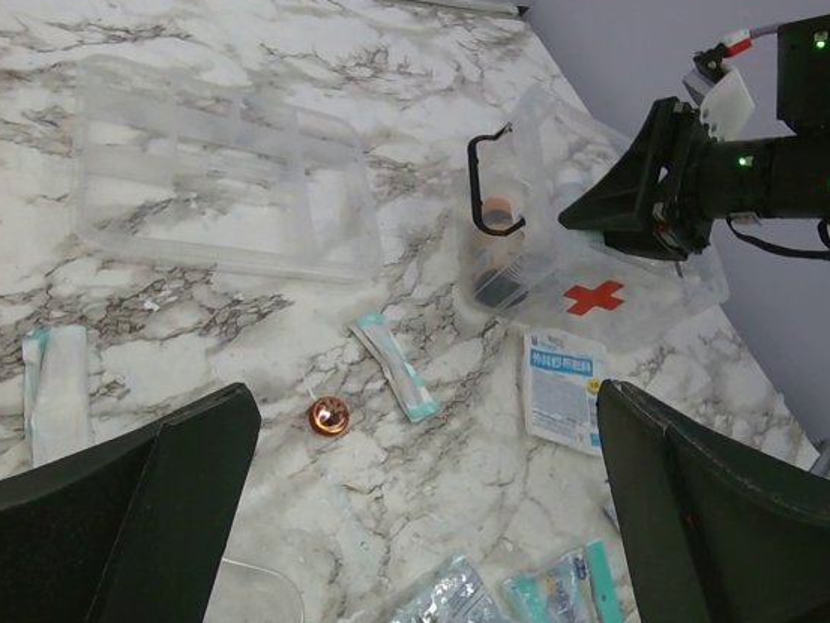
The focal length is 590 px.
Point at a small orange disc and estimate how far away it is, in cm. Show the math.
Position in the image: (330, 412)
Opposite edges: (308, 416), (348, 416)
Size in pixels = 348 - 308 = 40 px
Real size ≈ 2.7 cm
Distance from the camera = focal length · real size / size in pixels = 590 · 2.7 / 40 = 39.8 cm
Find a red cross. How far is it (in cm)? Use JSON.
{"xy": [601, 297], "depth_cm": 49.7}
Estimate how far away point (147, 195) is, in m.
0.393
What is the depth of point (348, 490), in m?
0.374
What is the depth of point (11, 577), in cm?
6.6
